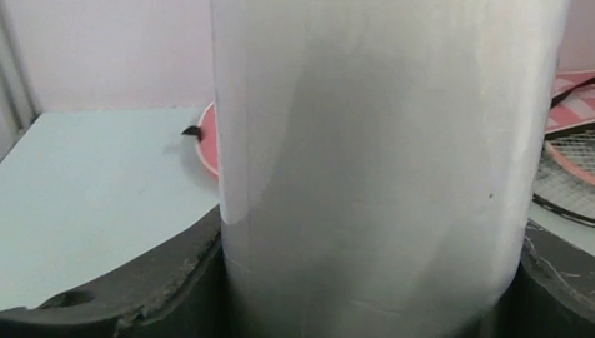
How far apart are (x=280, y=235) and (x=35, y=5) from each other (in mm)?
697

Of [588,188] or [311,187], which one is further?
[588,188]

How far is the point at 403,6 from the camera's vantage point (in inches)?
2.40

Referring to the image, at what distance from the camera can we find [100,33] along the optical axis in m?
0.691

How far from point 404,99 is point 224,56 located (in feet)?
0.088

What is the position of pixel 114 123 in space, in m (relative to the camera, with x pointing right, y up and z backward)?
(-0.218, 0.057, -0.688)

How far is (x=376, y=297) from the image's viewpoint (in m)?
0.079

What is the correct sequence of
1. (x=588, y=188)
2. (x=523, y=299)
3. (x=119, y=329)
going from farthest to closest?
(x=588, y=188) > (x=523, y=299) > (x=119, y=329)

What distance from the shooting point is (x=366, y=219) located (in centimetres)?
7.4

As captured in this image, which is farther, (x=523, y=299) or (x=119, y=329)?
(x=523, y=299)

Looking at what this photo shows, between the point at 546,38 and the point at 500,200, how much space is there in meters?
0.024

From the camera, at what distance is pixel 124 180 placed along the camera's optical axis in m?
0.588

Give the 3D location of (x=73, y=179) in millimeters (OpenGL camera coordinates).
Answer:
(-228, -10, -597)

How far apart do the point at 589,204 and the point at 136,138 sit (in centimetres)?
50.1

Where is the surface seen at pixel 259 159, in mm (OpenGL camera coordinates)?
(-5, 1, -78)

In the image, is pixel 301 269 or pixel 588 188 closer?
pixel 301 269

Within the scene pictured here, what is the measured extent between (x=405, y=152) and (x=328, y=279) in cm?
2.3

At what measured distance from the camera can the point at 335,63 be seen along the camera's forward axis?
6.6 centimetres

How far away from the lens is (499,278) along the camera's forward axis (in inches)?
3.33

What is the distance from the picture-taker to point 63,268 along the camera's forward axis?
49.0cm

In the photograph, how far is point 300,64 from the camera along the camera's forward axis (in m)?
0.068

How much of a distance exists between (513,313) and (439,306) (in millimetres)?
22

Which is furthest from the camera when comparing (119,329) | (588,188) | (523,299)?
(588,188)
